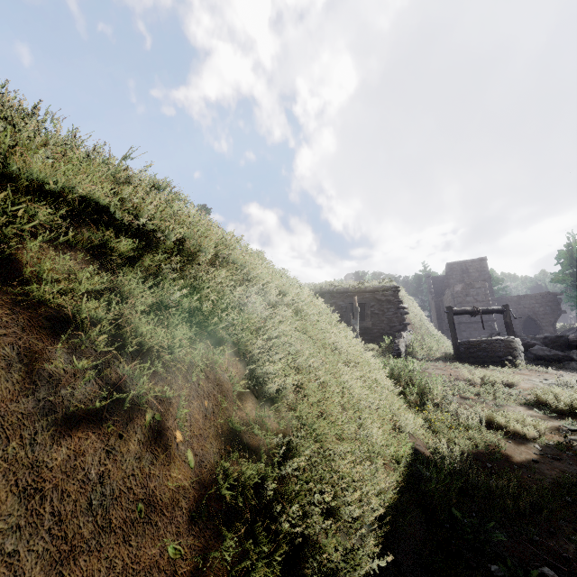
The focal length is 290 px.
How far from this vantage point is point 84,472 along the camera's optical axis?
3.80 ft

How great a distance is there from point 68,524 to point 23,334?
77 centimetres

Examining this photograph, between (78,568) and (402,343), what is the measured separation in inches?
419

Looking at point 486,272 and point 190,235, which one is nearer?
point 190,235

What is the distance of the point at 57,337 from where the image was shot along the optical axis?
1.33 meters

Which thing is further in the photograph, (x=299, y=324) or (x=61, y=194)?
(x=299, y=324)

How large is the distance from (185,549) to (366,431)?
1.80 m

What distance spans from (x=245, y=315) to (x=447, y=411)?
15.8 feet

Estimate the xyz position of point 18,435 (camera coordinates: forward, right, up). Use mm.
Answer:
(1074, -1005, -549)

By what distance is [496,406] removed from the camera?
5.56 m

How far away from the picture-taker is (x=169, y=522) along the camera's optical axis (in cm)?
129

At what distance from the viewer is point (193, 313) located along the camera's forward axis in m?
1.94

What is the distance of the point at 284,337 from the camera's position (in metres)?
2.59

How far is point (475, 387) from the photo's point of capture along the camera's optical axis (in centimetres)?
674

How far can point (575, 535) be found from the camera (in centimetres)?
253

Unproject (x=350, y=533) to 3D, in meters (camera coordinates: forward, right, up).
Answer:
(1.84, 0.39, -1.57)

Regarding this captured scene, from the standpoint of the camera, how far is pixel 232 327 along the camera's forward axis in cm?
209

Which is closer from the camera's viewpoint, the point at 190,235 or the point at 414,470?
the point at 190,235

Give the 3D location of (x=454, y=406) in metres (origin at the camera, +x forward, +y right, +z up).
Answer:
(5.18, 2.99, -2.11)

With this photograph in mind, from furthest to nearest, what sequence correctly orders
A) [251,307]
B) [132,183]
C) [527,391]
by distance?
[527,391]
[251,307]
[132,183]

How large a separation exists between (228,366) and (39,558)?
3.79ft

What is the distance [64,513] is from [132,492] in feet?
0.78

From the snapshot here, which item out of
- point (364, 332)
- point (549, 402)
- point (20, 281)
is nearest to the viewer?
point (20, 281)
